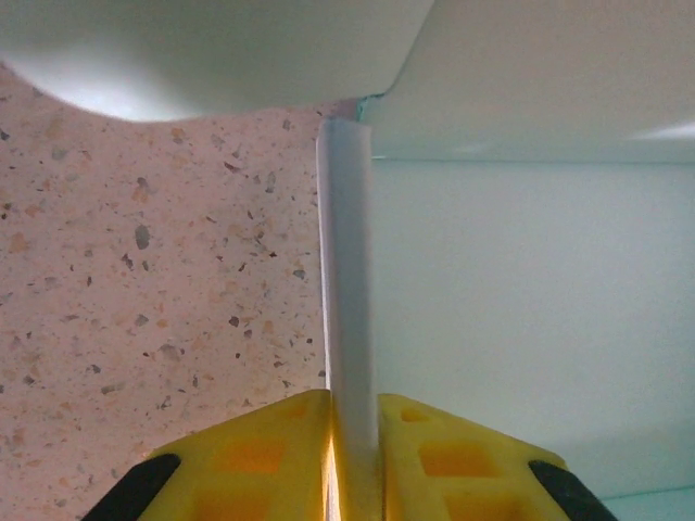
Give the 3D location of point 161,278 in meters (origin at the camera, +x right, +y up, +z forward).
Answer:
(-0.045, -0.004, 0.101)

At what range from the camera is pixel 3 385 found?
0.10 metres

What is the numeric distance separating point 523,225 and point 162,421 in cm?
10.8

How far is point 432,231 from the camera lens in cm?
11.4

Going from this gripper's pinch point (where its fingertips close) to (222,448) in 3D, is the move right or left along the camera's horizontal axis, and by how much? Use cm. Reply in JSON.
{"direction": "left", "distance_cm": 2.1}

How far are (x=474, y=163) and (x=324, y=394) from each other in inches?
2.83

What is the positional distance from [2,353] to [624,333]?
16.4 centimetres

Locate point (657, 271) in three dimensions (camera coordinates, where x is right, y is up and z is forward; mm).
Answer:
(92, -4, 124)

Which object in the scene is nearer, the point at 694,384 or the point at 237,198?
the point at 237,198

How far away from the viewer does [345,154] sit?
0.07 m

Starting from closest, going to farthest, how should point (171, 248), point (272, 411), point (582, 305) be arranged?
1. point (272, 411)
2. point (171, 248)
3. point (582, 305)

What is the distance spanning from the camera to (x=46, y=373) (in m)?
0.10

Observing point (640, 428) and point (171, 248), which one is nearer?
point (171, 248)

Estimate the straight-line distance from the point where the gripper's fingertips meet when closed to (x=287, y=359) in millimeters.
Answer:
24

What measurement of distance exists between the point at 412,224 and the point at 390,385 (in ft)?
0.15

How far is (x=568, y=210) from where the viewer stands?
0.389ft

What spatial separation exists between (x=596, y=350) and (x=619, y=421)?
2.5 centimetres

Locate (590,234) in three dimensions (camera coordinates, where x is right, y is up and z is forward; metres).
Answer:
(0.069, 0.007, 0.120)

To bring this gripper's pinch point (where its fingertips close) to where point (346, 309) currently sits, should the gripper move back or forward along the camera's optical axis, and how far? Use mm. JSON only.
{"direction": "back", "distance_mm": 17}

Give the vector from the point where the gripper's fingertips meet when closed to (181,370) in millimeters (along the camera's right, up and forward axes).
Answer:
(-42, 7, 10)

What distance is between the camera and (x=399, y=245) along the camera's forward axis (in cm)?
11.4

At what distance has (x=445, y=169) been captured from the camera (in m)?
0.11

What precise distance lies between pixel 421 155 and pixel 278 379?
68 millimetres

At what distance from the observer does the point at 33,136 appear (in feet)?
0.31

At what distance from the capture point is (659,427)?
5.09 inches

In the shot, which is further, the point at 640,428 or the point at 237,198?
the point at 640,428

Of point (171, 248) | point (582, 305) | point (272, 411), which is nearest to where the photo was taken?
point (272, 411)
